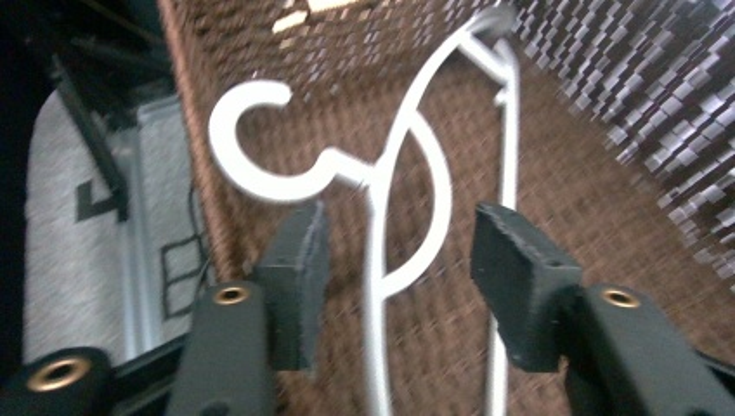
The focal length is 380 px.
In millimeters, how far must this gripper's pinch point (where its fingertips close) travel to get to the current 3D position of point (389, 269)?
133

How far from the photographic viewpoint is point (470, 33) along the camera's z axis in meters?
0.306

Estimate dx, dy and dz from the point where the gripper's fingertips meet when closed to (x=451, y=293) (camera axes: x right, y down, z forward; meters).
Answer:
(0.043, 0.047, 0.122)

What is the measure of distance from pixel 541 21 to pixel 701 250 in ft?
0.648

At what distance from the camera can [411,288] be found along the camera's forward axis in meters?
0.237

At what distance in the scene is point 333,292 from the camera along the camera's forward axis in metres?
0.234

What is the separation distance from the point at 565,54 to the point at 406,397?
270mm

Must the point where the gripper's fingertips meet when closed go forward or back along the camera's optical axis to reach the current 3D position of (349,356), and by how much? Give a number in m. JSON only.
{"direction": "forward", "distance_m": 0.104}

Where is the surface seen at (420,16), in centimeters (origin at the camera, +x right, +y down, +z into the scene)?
(4.3, -15.1, 29.5)

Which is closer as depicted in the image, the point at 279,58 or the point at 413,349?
the point at 413,349

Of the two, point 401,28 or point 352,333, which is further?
point 401,28

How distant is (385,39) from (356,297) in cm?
20.2

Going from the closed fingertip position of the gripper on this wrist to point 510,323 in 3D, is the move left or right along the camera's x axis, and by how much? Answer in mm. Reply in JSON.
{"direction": "right", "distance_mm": 22}

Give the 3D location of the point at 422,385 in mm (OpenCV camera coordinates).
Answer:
(32, 101, 212)

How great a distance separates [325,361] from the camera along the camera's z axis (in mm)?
215

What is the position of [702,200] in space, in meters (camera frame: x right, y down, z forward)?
(0.211, -0.004, 0.233)

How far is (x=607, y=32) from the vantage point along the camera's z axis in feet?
0.814

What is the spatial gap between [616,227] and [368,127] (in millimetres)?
187

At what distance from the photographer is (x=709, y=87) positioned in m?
0.207

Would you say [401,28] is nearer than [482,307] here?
No

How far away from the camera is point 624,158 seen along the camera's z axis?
270mm

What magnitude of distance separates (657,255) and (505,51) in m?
0.198

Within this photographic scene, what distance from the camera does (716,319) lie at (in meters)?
0.218

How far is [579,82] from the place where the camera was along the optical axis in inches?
11.19

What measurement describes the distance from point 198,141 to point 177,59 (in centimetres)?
5.2
